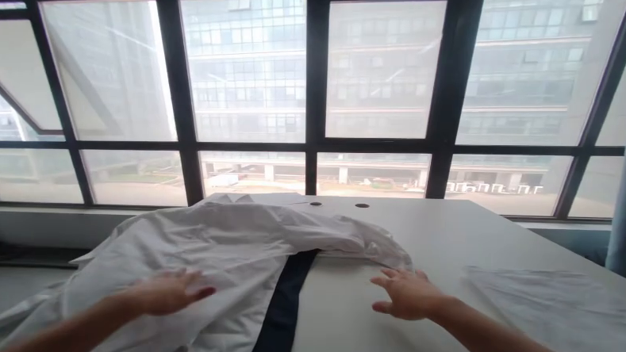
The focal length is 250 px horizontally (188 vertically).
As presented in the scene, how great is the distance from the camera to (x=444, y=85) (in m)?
1.501

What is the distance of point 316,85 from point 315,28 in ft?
1.284

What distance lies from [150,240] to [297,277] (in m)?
0.365

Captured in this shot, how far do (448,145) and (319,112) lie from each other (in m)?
0.864

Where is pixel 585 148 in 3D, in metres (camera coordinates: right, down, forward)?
(1.816, -0.246, 1.730)

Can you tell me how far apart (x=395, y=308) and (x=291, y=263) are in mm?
265

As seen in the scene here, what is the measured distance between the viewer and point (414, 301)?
35.3 cm

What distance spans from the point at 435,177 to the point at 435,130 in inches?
15.43

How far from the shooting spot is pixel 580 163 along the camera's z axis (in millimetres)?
1814

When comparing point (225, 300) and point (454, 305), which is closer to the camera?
point (454, 305)

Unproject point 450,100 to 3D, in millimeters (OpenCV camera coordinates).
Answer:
(806, -591, 1515)

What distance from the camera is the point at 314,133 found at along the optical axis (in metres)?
1.485

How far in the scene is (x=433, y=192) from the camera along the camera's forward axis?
5.594 ft

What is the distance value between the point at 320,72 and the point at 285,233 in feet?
4.148

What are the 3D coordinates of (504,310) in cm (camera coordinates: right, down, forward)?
(33.2, 31.1, 44.5)

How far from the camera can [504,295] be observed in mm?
484

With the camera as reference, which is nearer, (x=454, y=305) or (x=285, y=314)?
(x=454, y=305)

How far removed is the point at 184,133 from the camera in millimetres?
1648

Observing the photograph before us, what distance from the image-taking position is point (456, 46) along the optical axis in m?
1.444

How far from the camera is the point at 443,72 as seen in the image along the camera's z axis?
1.486 meters
